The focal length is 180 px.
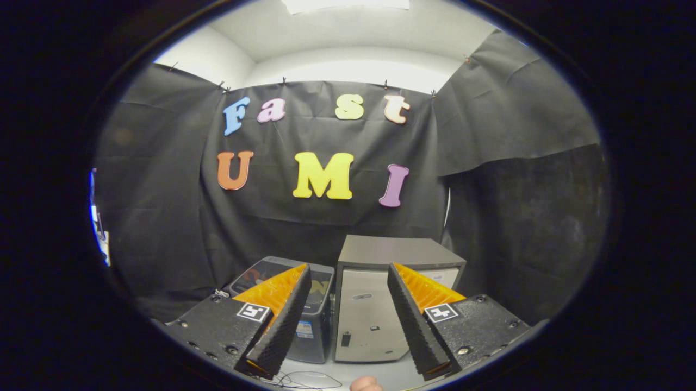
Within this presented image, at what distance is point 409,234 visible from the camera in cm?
94.2

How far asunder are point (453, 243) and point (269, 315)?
1.09 meters

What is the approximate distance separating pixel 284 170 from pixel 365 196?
470mm

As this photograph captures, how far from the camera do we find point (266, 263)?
68.8cm

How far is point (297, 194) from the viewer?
90.1 centimetres

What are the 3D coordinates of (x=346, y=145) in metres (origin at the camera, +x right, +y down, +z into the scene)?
(-0.035, -0.330, 0.916)

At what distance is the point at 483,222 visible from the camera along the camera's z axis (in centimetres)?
68.1

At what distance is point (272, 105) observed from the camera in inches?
34.53

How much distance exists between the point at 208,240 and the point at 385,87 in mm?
1701

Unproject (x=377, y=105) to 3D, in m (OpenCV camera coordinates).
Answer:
(0.149, -0.656, 0.934)

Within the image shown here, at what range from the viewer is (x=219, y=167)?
876 millimetres

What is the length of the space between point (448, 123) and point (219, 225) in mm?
1650

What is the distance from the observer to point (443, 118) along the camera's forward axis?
89.9 cm

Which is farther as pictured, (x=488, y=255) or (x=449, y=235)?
(x=449, y=235)

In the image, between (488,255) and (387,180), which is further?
(387,180)

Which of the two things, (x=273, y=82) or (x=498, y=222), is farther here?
(x=273, y=82)

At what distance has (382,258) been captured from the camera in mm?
479
